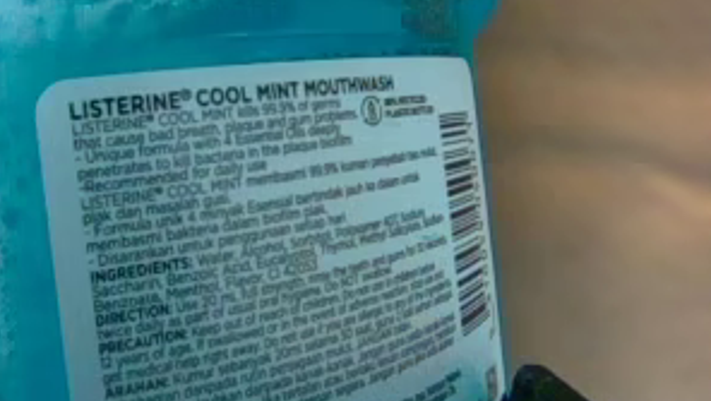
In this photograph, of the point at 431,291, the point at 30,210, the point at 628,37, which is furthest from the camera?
the point at 628,37

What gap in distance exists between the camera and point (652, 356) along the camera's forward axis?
0.138 meters

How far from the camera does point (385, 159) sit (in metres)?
0.084

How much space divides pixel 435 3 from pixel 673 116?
6.3 centimetres

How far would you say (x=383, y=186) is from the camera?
0.084 meters

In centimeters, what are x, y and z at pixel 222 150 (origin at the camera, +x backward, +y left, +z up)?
(-7.4, 1.3, 0.5)

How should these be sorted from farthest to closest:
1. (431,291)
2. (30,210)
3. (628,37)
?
(628,37) > (431,291) > (30,210)

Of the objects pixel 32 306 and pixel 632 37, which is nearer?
pixel 32 306

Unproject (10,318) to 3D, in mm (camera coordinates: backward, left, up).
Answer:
(-68, 31, -11)

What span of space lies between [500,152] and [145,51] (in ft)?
0.234

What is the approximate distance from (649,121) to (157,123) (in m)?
0.093

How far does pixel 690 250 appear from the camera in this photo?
0.457ft

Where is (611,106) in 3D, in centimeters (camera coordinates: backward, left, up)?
(-13.3, -4.1, 1.6)

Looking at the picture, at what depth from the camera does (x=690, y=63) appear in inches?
5.40

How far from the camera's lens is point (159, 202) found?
0.234 feet

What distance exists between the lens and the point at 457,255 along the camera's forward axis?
0.298 ft

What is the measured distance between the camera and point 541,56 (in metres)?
0.129

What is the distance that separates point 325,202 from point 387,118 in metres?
0.012

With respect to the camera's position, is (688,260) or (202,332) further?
(688,260)

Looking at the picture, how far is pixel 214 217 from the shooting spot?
0.073 m

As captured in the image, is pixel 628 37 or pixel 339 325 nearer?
pixel 339 325
